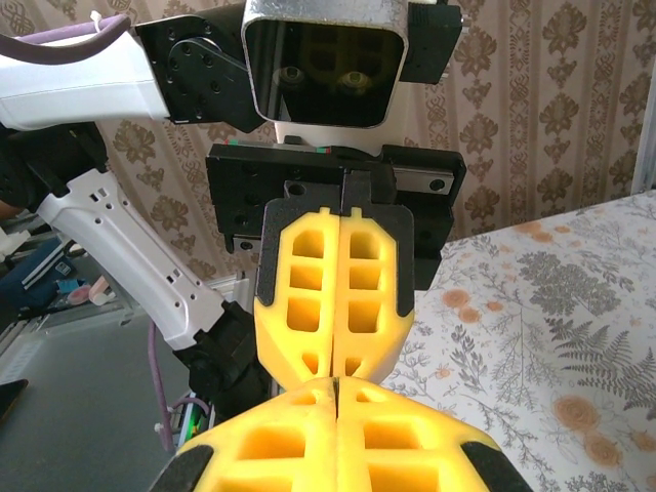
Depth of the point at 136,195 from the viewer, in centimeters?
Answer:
About 69.3 cm.
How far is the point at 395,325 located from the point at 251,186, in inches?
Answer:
About 3.0 in.
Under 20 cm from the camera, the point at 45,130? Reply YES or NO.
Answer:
NO.
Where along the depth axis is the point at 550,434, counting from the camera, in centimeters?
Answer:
About 39.9 cm.
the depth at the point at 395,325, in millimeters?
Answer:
About 122 mm.
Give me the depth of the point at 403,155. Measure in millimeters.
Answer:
About 166 mm.
